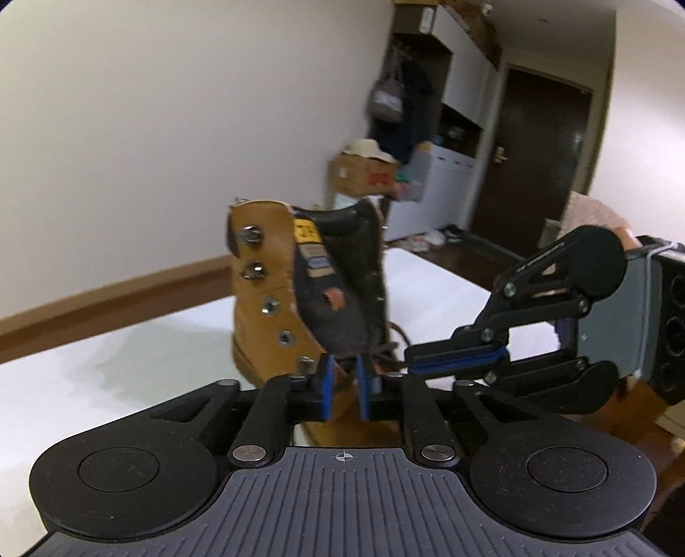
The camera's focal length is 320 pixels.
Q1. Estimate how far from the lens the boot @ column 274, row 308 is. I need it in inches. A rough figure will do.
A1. Maybe 7 in.

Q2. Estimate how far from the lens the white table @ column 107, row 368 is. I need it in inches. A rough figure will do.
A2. Maybe 10 in.

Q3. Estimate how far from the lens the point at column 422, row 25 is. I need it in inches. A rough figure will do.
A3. Maybe 65 in.

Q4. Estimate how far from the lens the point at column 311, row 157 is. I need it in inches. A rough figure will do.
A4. Maybe 78 in.

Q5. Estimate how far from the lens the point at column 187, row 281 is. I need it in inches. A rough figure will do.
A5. Maybe 68 in.

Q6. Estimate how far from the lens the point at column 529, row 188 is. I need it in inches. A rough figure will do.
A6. Maybe 112 in.

